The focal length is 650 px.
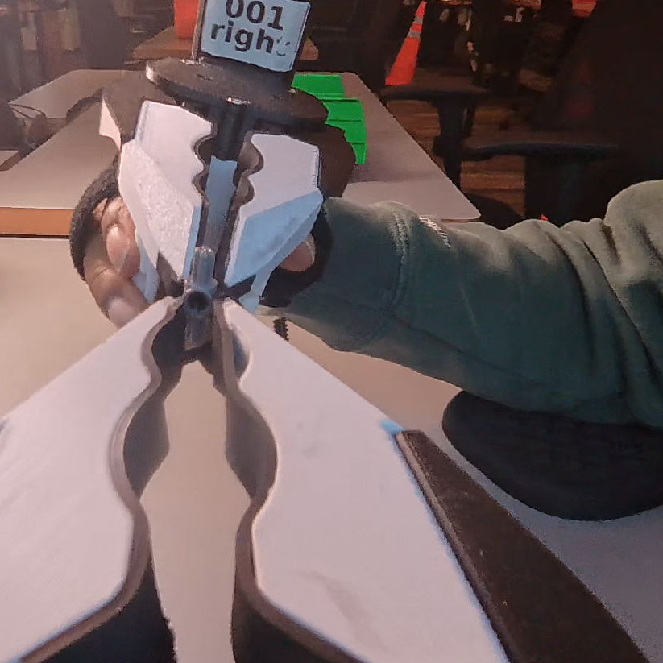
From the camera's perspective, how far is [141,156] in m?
0.18

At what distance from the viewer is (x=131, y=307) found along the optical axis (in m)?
0.20

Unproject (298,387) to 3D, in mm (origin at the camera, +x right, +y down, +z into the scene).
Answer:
(-7, 9, 107)

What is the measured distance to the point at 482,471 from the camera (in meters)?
0.42

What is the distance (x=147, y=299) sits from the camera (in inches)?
8.18

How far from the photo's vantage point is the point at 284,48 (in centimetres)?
27.3

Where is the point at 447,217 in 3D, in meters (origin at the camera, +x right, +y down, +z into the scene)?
(0.115, -0.122, 0.758)

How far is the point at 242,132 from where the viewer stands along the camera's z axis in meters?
0.24

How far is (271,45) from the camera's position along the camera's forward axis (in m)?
0.27

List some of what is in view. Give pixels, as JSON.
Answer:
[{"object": "small dark grey connector", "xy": [195, 302]}]

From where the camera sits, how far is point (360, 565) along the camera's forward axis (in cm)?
7.6
